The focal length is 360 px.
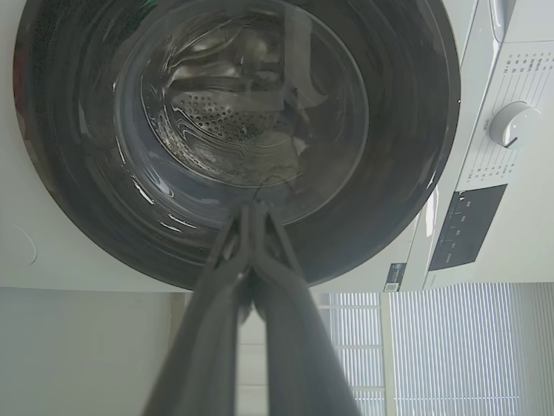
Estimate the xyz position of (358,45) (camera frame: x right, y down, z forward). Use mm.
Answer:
(85, -172, 379)

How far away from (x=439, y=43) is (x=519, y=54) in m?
0.132

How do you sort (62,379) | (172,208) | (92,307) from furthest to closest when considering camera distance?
1. (92,307)
2. (62,379)
3. (172,208)

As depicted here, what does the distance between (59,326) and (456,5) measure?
1.010 m

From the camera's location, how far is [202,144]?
1.646 feet

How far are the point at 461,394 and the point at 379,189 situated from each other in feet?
6.528

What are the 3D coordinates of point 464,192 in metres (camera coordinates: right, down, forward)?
(0.266, -0.022, 0.524)

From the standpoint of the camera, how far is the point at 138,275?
0.598m

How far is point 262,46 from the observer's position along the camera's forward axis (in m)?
0.419

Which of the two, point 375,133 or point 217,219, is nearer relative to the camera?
point 375,133

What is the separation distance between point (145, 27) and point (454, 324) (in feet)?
7.108

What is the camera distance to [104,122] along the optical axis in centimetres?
42.1

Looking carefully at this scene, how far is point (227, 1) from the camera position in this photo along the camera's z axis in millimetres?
375

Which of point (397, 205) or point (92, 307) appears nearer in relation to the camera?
point (397, 205)

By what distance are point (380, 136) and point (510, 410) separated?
215.8 centimetres

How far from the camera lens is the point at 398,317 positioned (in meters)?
2.071

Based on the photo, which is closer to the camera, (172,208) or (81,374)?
(172,208)

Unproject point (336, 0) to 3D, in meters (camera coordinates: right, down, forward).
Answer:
(0.058, -0.204, 0.346)

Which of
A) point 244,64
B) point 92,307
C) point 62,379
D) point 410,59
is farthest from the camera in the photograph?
point 92,307

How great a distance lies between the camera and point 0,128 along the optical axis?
1.444ft

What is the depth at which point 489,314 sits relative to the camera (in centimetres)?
200.1

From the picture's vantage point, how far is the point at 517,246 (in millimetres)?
613

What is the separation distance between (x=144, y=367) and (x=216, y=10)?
140.8 centimetres
